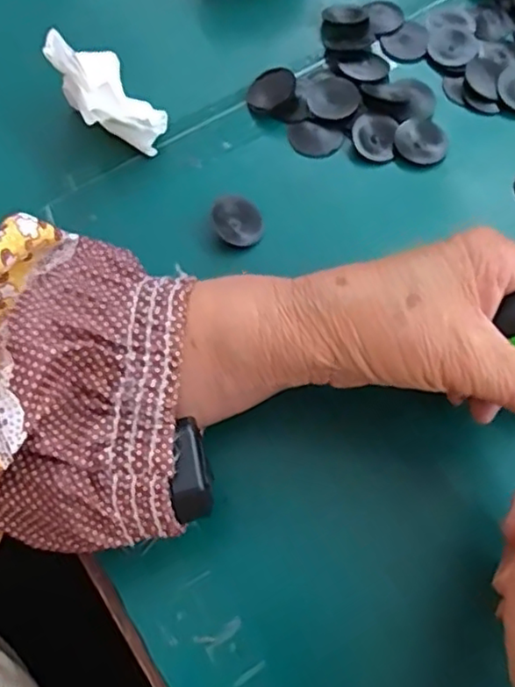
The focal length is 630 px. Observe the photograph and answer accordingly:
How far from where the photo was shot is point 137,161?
1.118ft

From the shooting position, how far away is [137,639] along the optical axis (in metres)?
0.247

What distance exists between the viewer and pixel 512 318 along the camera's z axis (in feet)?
0.730

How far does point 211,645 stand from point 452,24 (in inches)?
13.91

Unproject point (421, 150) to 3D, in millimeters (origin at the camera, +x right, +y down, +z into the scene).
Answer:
(88, -102, 336)

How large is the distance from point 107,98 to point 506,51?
224 mm

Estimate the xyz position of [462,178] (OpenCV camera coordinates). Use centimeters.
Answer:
(10.9, -8.7, 33.1)

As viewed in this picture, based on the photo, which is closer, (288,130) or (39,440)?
(39,440)

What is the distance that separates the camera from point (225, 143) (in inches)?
13.56

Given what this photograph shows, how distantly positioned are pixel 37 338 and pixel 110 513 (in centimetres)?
6.3

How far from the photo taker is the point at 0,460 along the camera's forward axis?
204mm

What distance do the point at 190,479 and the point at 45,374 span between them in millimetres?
58

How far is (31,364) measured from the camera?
0.672ft

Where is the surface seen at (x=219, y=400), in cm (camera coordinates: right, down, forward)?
(-1.4, 2.3, 24.4)

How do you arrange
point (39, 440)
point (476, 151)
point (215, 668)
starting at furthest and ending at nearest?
point (476, 151) → point (215, 668) → point (39, 440)

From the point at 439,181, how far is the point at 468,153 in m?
0.023

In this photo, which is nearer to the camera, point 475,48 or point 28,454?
point 28,454

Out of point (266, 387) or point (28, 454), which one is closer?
point (28, 454)

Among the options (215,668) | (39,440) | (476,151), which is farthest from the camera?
(476,151)

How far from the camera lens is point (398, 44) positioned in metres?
0.368

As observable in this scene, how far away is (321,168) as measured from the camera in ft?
1.115

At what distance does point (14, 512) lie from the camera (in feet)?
0.710

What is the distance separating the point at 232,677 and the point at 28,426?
123 mm
